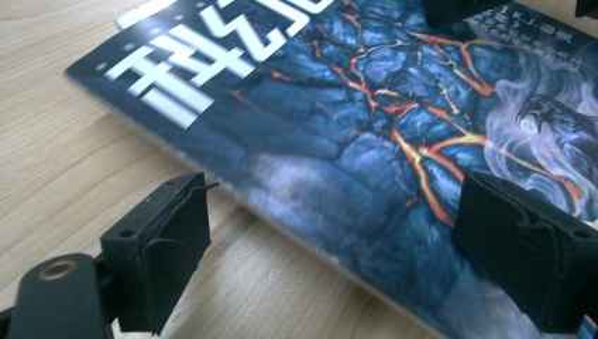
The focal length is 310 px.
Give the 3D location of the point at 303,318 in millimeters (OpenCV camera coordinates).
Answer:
(1, 52, 106)

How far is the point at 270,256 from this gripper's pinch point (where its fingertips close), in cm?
3.3

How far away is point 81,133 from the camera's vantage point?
129 mm

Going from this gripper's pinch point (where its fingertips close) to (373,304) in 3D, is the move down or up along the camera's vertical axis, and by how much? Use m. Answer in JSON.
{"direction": "down", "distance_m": 0.042}

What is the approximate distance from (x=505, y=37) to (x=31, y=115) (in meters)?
0.222

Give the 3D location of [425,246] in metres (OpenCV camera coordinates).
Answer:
(0.035, 0.022, 0.086)

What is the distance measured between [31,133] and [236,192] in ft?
0.322

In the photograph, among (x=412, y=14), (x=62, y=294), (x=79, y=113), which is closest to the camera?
(x=62, y=294)

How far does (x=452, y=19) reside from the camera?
5.67 inches

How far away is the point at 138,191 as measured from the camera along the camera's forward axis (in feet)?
0.394

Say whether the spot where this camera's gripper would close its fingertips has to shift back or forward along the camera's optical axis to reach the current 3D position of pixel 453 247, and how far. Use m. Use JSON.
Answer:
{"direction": "back", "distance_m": 0.027}

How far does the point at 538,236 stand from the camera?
0.064 metres

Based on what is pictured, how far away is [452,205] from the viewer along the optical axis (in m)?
0.097

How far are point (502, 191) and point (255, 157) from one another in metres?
0.072

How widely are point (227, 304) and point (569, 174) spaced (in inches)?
5.32

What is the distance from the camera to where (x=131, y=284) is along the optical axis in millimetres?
61

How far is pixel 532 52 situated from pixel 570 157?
5.9 cm

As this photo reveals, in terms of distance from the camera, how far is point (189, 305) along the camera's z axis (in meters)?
0.103

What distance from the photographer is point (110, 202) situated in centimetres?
11.6

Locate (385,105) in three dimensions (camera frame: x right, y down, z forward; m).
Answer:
(0.034, -0.026, 0.123)

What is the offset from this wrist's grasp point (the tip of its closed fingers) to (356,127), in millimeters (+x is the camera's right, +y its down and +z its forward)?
(12, -23, 2)

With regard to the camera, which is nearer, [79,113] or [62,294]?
[62,294]

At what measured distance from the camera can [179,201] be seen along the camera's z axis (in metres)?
0.077

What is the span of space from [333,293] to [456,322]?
0.044 m

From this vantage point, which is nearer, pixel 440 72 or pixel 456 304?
pixel 456 304

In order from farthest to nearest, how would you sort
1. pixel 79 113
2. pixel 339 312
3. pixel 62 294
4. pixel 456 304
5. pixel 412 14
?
pixel 412 14
pixel 79 113
pixel 339 312
pixel 456 304
pixel 62 294

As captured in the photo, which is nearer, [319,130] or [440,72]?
[319,130]
